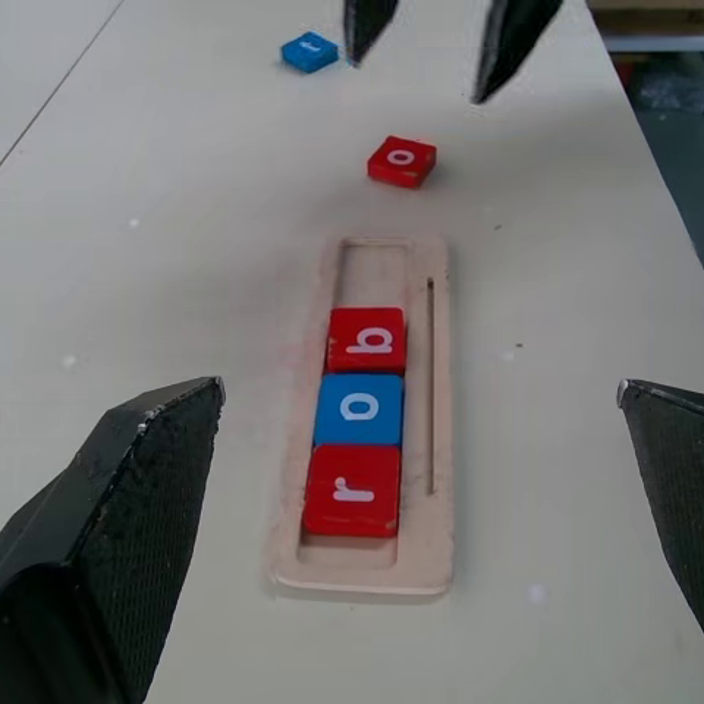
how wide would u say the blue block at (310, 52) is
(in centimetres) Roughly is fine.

Probably around 3 centimetres.

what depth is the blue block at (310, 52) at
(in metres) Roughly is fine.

Looks like 0.38 metres.

